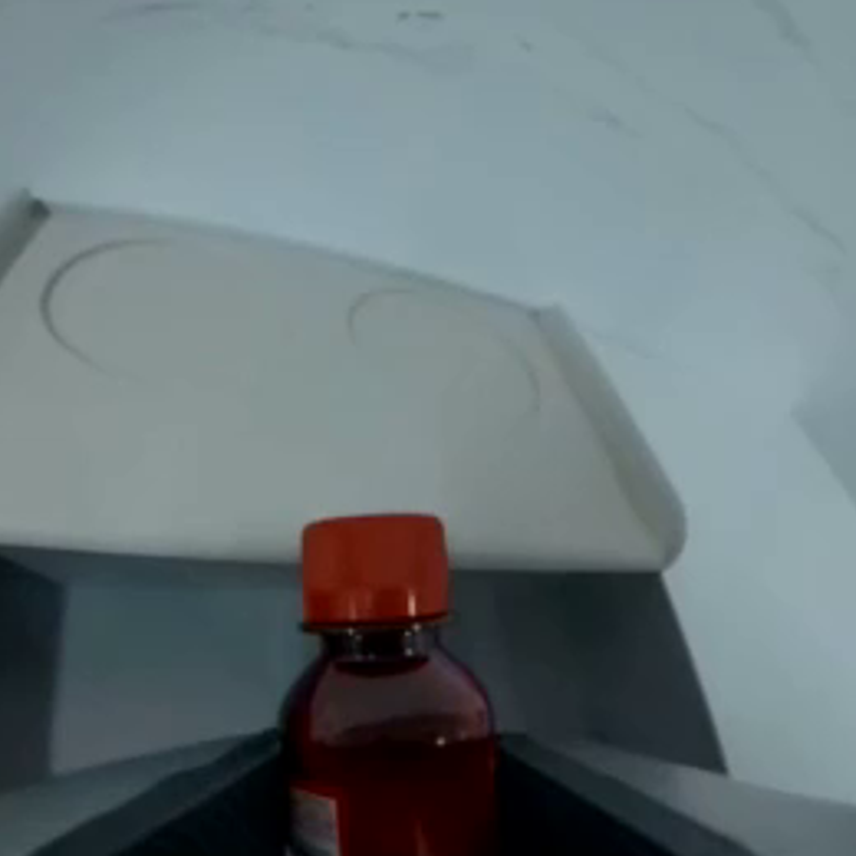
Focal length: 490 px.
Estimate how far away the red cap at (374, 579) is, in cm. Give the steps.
Actual span: about 2.2 cm
Opposite edges: (372, 514), (377, 626)
Span in pixels = sqrt((377 - 372)^2 + (626 - 514)^2) = 112 px
Depth = focal length * actual span / span in pixels = 490 * 2.2 / 112 = 9.6 cm
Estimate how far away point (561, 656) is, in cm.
18.6
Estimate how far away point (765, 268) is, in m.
0.369
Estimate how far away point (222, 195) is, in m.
0.271
